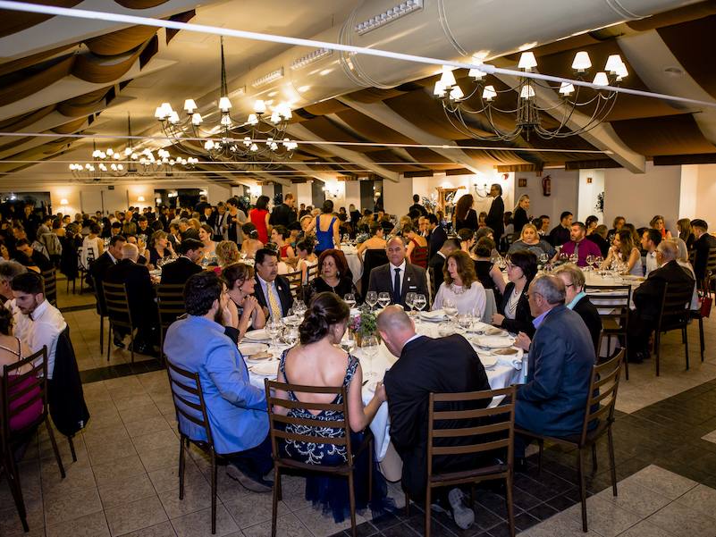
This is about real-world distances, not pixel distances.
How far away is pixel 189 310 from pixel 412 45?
2.58m

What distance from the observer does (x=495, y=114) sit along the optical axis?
32.0 ft

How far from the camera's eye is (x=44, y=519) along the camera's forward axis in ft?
10.2

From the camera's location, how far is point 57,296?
10586 mm

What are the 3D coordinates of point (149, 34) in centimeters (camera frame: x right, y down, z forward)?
(-171, -192, 433)

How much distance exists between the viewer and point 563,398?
2.95 metres

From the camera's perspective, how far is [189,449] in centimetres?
391

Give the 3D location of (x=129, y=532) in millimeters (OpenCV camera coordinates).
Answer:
(-1298, 1495, 2994)

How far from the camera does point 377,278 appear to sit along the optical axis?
518 centimetres

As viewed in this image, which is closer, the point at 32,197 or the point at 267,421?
the point at 267,421

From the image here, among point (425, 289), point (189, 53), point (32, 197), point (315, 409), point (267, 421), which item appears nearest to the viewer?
point (315, 409)

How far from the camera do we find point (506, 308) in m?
4.51

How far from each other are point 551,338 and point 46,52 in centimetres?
426

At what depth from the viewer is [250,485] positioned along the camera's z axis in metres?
3.37

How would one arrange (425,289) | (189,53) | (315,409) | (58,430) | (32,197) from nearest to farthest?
1. (315,409)
2. (58,430)
3. (425,289)
4. (189,53)
5. (32,197)

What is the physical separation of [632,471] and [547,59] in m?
5.44

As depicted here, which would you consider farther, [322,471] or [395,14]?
[395,14]

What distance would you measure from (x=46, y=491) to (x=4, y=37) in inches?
117

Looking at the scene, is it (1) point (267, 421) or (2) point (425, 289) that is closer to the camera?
(1) point (267, 421)

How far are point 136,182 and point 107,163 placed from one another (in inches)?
410

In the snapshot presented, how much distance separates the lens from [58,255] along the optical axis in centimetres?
1169

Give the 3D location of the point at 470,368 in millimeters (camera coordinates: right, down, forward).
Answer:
(564, 501, 2639)

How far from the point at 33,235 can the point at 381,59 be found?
15.6 m
